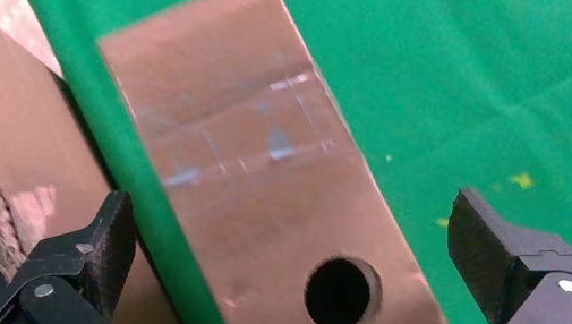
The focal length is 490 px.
the spot at pixel (506, 144) z distance from camera - 29.3 cm
closer to viewer the spot at pixel (520, 117) vs the spot at pixel (552, 309) - The spot at pixel (552, 309)
deeper object, the spot at pixel (78, 241) vs the spot at pixel (437, 61) - The spot at pixel (437, 61)
depth of the spot at pixel (410, 24) - 29.9 cm
